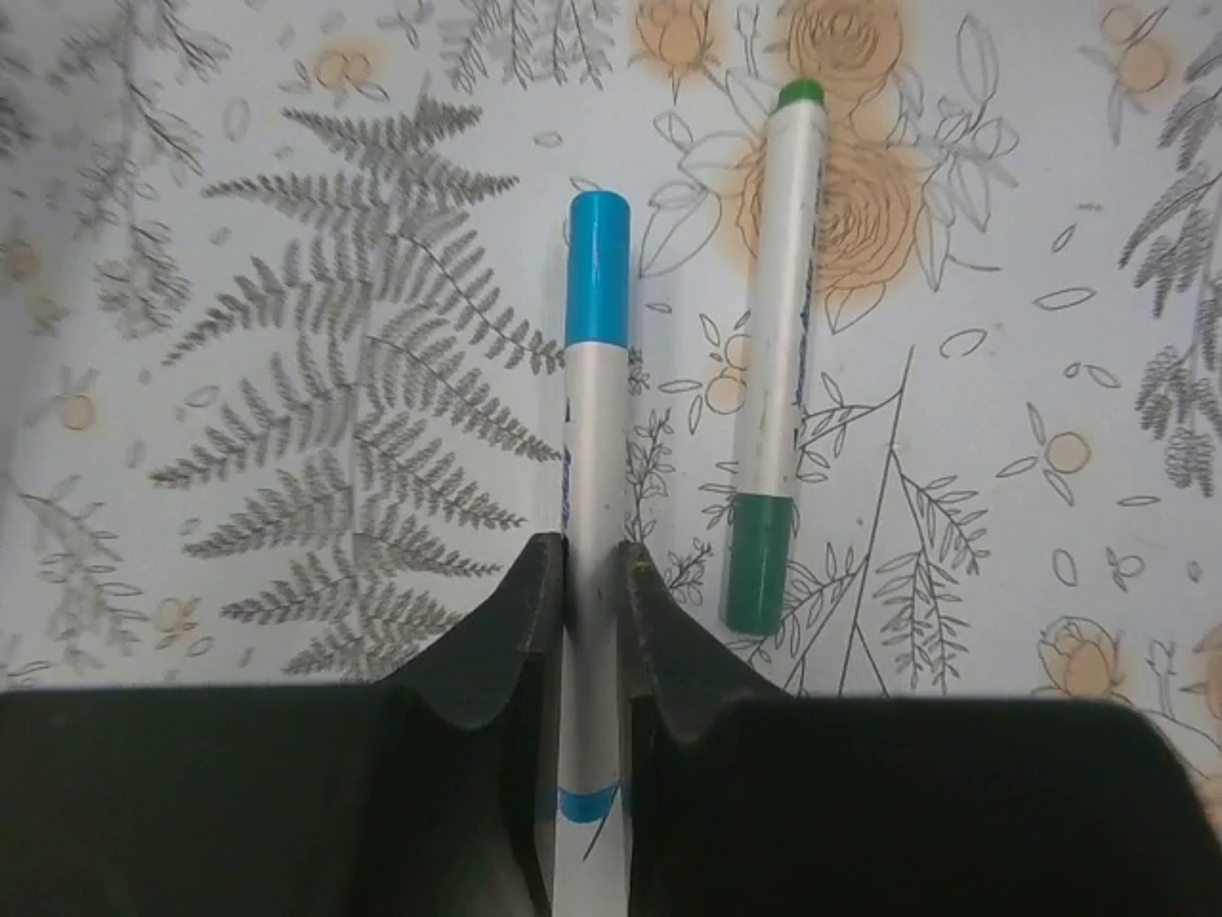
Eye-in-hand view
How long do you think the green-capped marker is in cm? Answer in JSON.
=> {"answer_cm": 12.2}
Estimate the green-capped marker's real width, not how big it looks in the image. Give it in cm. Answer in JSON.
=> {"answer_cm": 1.2}
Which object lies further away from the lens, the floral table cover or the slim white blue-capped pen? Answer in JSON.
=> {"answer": "floral table cover"}
